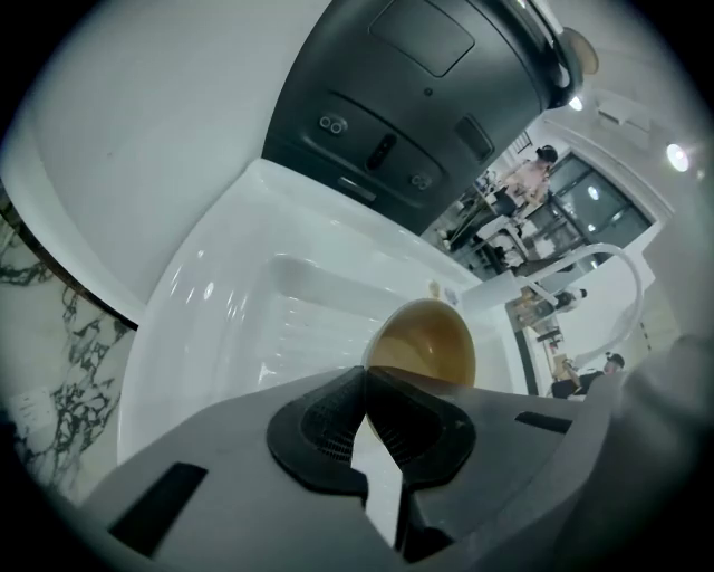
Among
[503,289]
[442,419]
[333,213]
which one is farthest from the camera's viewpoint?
[503,289]

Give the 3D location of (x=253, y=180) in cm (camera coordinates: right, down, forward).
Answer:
(-12.0, -11.6, 15.4)

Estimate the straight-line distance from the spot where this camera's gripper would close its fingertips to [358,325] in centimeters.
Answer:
11.3

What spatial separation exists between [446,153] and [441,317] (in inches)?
14.74

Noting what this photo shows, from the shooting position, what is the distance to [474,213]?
139.9cm

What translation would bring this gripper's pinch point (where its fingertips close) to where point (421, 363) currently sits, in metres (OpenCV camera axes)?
(0.046, 0.019, 0.033)

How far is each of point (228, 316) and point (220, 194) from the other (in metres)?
0.12

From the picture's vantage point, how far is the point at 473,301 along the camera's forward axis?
12.14 inches

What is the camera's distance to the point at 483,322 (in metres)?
0.35

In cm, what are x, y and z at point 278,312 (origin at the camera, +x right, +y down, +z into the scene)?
(-8.9, 3.0, 17.0)

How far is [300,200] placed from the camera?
0.18m

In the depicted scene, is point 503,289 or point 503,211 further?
point 503,211

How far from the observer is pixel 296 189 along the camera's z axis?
0.18 m

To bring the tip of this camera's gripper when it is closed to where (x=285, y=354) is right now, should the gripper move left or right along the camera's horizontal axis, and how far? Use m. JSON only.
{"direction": "left", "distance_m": 0.084}

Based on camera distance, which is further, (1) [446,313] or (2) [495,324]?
(2) [495,324]

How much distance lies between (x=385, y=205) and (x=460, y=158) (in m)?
0.21

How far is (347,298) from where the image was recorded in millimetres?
210

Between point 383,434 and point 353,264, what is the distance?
0.553ft

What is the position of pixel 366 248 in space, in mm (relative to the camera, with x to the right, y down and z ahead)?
(6, -47, 221)

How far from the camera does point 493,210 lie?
1.24 meters

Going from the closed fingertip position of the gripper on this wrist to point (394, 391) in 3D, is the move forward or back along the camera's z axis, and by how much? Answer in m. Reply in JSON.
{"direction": "back", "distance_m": 0.033}

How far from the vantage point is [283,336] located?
0.529ft

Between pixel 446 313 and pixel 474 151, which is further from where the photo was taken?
pixel 474 151

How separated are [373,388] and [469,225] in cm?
185.5

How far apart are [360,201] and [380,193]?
0.177ft

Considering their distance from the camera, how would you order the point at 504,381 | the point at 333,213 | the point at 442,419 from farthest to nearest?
the point at 504,381 → the point at 333,213 → the point at 442,419

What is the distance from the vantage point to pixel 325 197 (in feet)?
0.66
